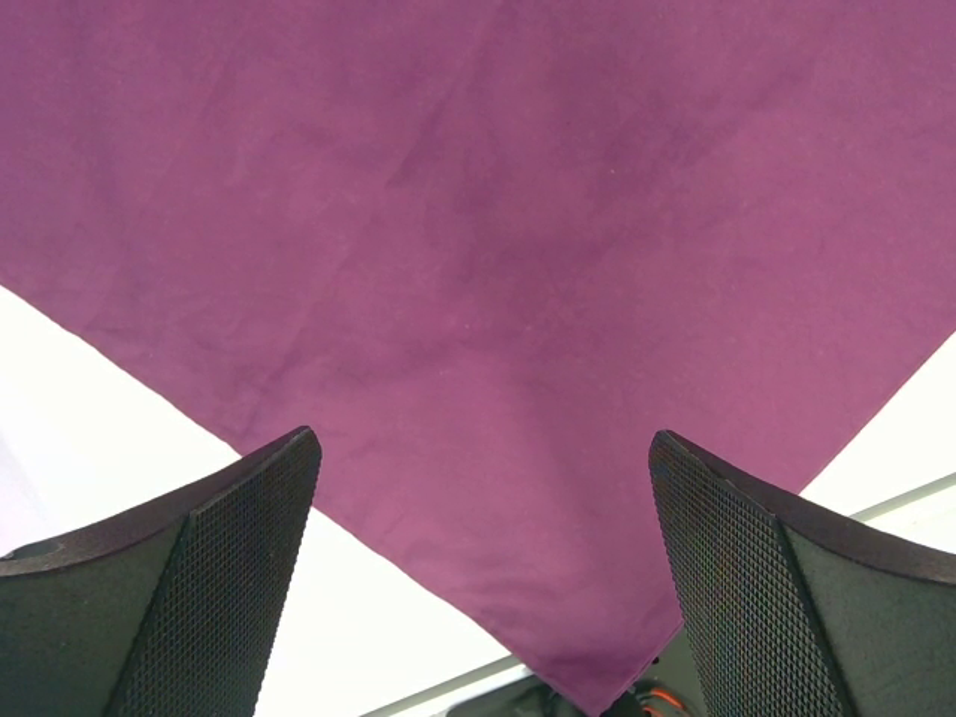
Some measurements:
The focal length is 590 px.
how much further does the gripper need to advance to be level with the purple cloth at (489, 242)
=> roughly 18.5cm
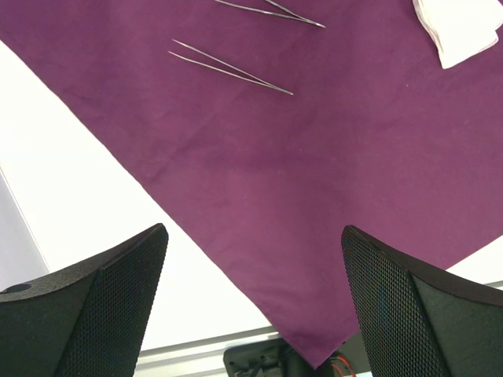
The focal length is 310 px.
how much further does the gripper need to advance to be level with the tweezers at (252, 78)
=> roughly 18.8cm
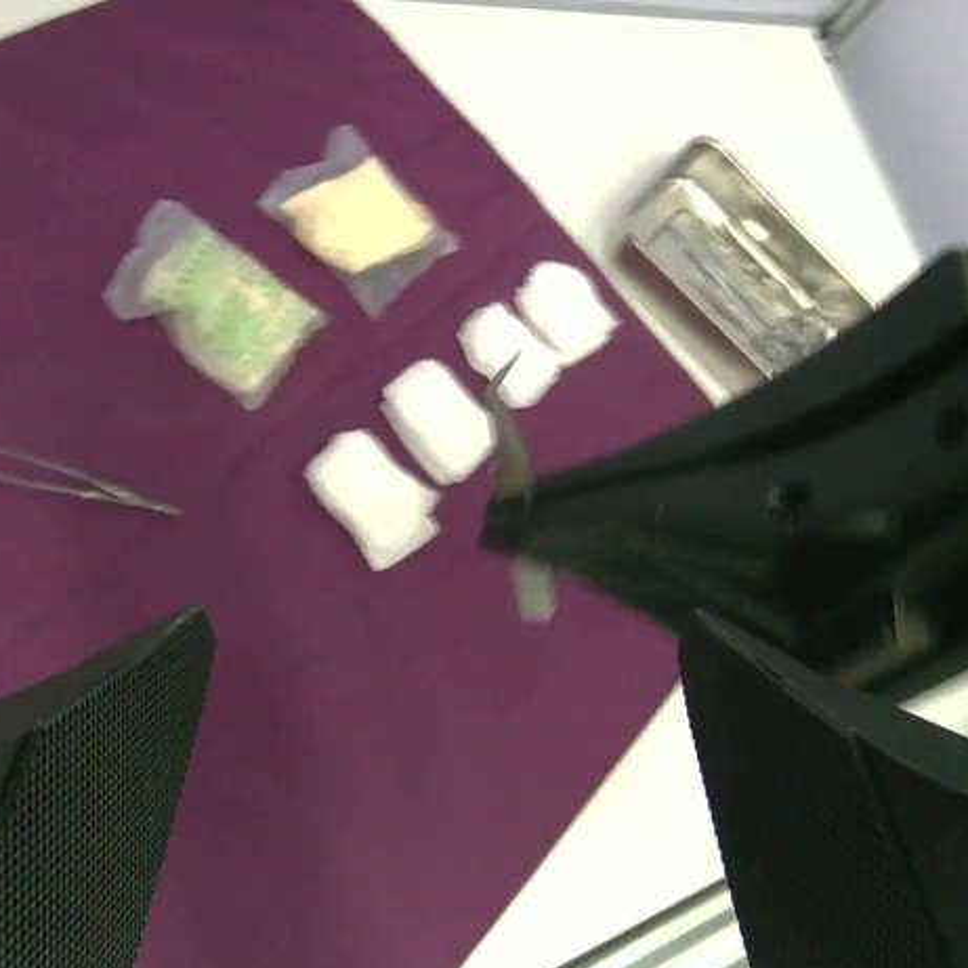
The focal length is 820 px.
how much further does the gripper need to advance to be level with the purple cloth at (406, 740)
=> roughly 12.8cm
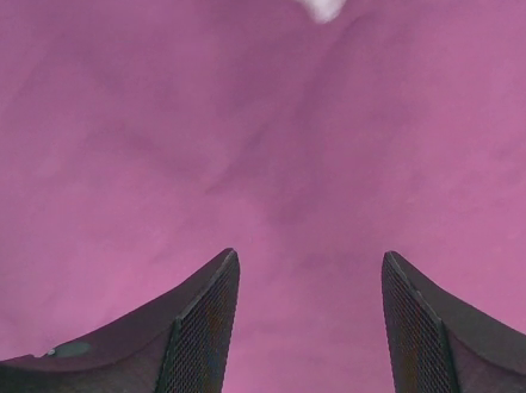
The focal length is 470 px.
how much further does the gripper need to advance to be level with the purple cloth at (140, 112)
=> roughly 12.1cm
